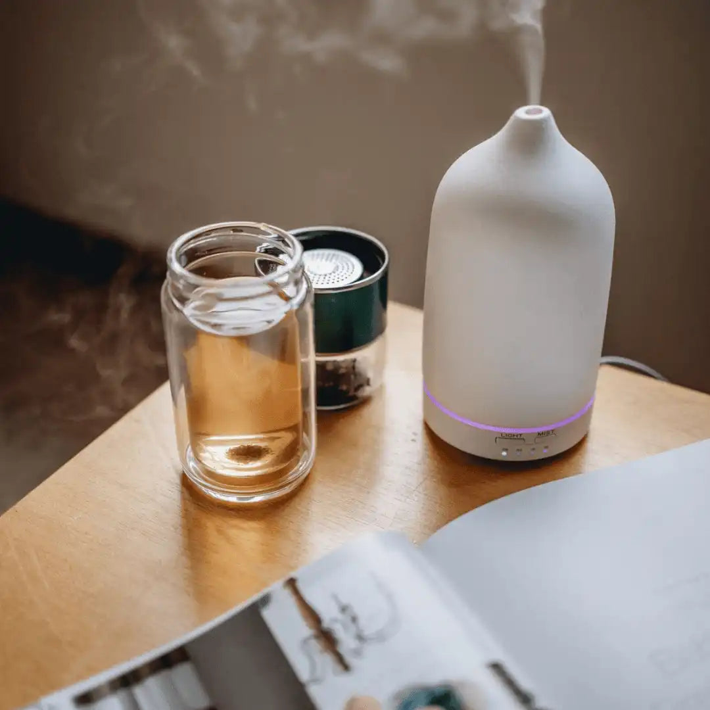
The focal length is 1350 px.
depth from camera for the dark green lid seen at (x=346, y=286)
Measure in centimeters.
Estimated at 68.5 centimeters.
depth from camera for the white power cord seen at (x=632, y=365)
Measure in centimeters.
Estimated at 82.0 centimeters.
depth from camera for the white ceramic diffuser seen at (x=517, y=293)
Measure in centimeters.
Estimated at 62.6 centimeters.
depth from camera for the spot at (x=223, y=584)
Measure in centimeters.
Estimated at 63.2 centimeters.
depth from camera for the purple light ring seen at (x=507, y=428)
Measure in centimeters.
Estimated at 67.1 centimeters.
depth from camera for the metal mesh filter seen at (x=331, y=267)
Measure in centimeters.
Estimated at 71.1 centimeters.
